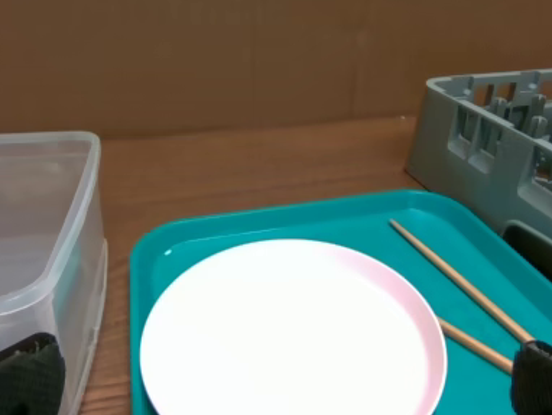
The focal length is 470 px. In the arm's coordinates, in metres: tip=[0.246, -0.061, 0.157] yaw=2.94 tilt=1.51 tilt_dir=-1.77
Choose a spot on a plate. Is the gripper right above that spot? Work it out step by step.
Plate: pixel (289, 344)
Spot straight below the gripper: below the picture
Error right in the picture ~ 0.007 m
Error up in the picture ~ 0.150 m
Picture right, in the arm's axes = (cos(yaw), sin(yaw)) = (cos(2.94), sin(2.94)) = (-0.980, 0.200)
Picture up, in the arm's axes = (-sin(yaw), cos(yaw)) = (-0.200, -0.980)
Move = error right * picture right + error up * picture up = 0.007 * (-0.980, 0.200) + 0.150 * (-0.200, -0.980) = (-0.037, -0.146) m
Target = tip + move = (0.246, -0.061) + (-0.037, -0.146) = (0.209, -0.207) m
Length of the move = sqrt((-0.037)**2 + (-0.146)**2) = 0.151 m
Lined up (within 0.02 m)? 0.151 >= 0.02, so no
